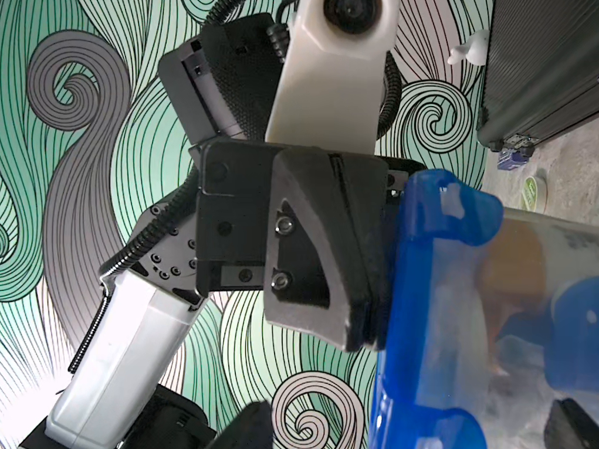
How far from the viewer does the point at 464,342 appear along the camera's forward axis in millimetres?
91

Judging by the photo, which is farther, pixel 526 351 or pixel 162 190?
pixel 162 190

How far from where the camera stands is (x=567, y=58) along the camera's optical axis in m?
0.195

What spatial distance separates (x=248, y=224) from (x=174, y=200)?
10.2 cm

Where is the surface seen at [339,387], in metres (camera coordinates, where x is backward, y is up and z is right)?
(-0.773, -0.286, 0.084)

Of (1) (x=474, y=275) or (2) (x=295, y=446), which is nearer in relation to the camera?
(1) (x=474, y=275)

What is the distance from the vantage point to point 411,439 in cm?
8.3

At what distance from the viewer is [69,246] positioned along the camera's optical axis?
81.5cm

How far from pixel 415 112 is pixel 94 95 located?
21.09 inches

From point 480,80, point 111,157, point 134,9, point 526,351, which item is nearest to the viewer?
point 526,351

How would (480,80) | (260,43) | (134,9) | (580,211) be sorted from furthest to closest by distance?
(134,9), (480,80), (580,211), (260,43)

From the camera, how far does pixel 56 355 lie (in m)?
0.869

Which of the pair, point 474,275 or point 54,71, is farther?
point 54,71

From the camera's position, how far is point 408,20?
24.31 inches

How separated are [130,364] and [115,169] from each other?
503 millimetres

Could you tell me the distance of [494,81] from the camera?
14.05 inches

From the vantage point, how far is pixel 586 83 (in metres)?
0.198

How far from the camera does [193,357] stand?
2.686ft

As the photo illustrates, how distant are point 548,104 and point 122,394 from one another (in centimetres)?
38.0

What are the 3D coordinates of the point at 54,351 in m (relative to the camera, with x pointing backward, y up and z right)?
(-0.868, -0.210, -0.421)

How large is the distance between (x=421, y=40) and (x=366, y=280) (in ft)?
2.048

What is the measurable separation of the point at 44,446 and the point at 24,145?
0.560 metres

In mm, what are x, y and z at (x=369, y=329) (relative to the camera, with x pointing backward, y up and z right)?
(-107, -26, 20)
